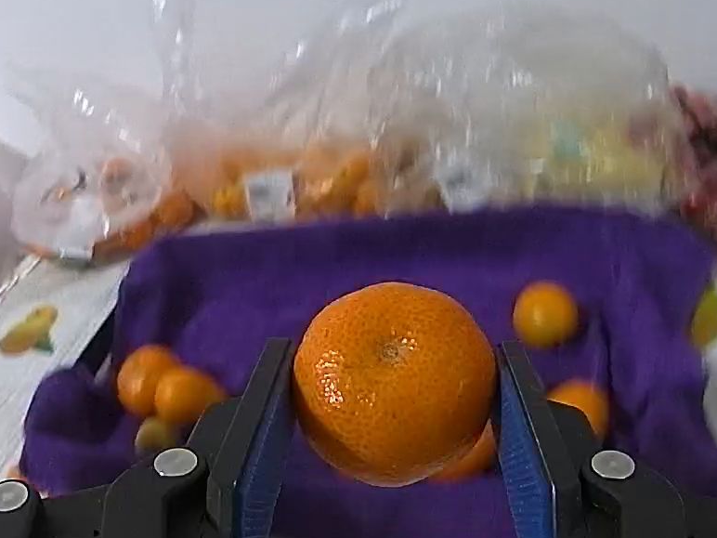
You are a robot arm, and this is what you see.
For the large orange mandarin at (393, 381), the width is 1.5 inches.
